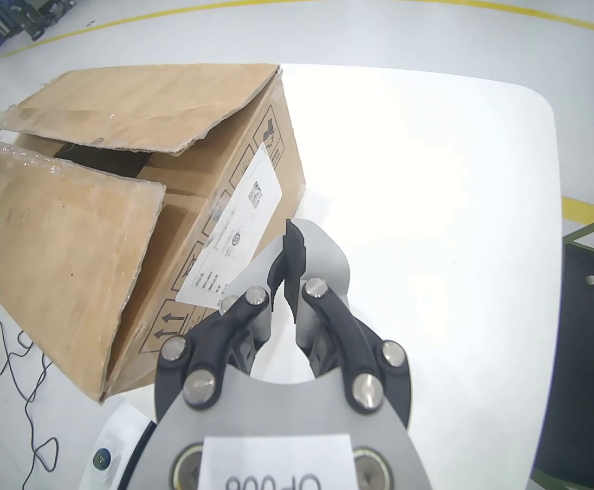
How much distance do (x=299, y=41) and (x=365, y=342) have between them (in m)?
1.902

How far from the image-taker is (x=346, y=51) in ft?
4.287

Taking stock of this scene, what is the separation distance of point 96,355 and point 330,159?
1.033 ft

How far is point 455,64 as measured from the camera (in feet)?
3.703

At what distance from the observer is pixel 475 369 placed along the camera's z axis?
20.0 centimetres

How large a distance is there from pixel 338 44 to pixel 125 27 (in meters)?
2.273

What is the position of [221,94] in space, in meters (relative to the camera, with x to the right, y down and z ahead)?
(-0.045, -0.096, 0.148)

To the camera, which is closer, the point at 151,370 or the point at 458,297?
the point at 151,370

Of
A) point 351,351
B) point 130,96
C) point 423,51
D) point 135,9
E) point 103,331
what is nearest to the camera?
point 351,351

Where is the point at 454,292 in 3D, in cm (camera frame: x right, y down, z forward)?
(17.9, 6.0, 22.8)

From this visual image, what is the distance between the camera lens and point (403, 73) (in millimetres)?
341

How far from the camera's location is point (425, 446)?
18.9cm

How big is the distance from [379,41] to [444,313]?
1725mm

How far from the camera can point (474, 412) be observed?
189 millimetres

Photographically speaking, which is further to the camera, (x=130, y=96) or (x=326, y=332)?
(x=130, y=96)

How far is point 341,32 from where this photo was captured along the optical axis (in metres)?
1.386

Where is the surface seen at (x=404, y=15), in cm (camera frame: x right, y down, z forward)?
(79.2, -149.2, 135.2)

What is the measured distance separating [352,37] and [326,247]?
6.010 ft

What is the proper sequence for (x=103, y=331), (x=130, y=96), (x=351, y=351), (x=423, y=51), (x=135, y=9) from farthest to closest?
1. (x=135, y=9)
2. (x=423, y=51)
3. (x=130, y=96)
4. (x=103, y=331)
5. (x=351, y=351)

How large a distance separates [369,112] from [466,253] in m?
0.241

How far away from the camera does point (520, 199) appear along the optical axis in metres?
0.243

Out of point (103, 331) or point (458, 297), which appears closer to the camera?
point (103, 331)

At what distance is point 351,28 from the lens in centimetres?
138.3
